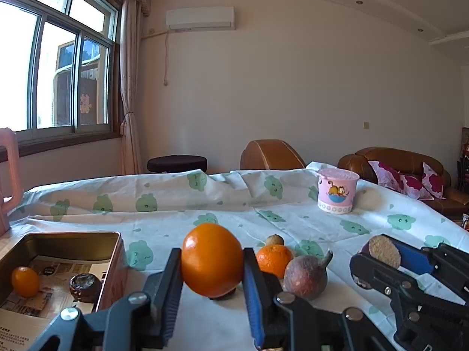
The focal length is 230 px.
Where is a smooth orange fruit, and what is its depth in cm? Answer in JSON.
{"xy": [211, 252], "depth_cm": 10.4}
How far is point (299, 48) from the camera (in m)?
2.152
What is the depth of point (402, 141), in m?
2.345
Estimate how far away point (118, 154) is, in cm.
224.4
